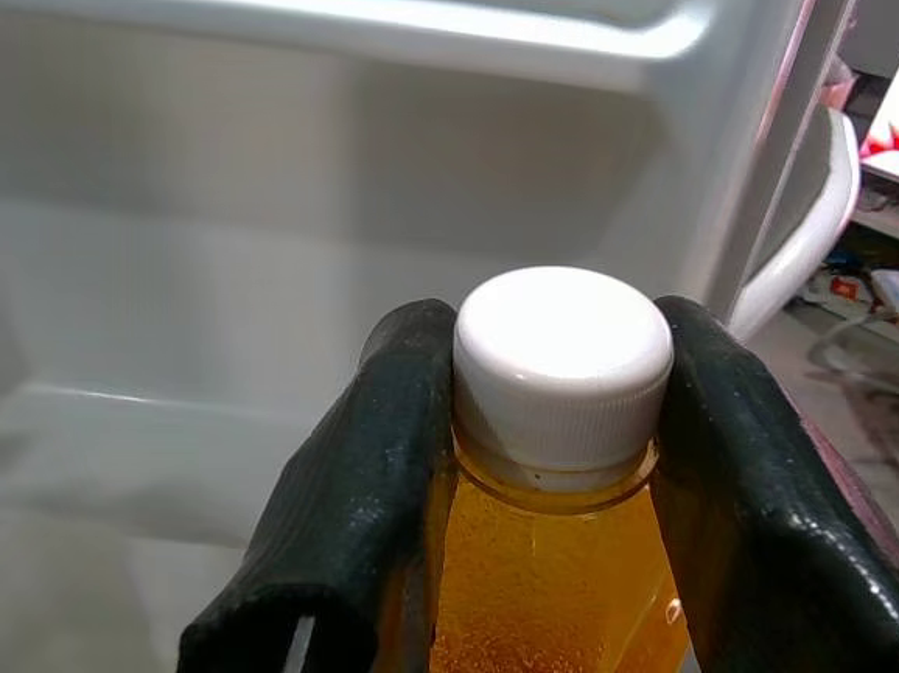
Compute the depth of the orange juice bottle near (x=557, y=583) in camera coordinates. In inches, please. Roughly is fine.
3
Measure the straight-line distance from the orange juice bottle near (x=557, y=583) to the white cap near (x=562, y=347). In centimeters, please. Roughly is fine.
4
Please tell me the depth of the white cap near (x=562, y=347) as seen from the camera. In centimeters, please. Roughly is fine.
8
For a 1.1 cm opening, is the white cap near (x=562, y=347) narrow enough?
no
